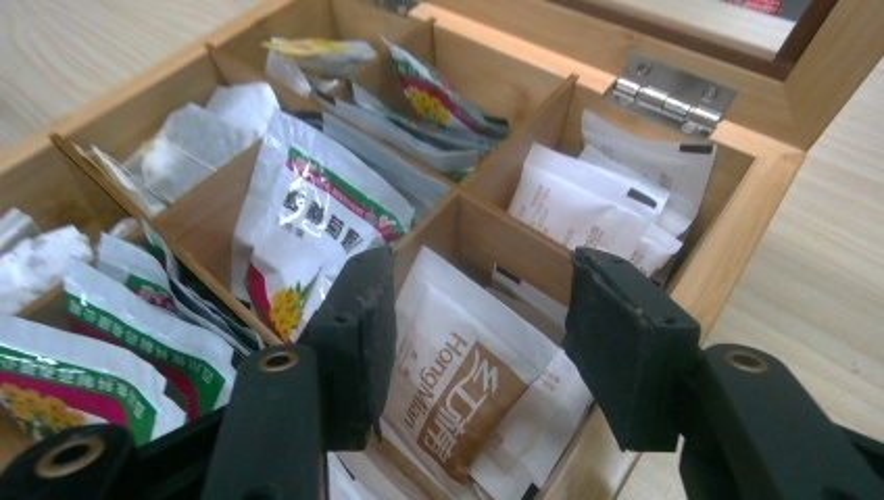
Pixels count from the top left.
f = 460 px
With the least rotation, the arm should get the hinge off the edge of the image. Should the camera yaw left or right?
left
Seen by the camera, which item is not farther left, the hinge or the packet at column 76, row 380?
the hinge
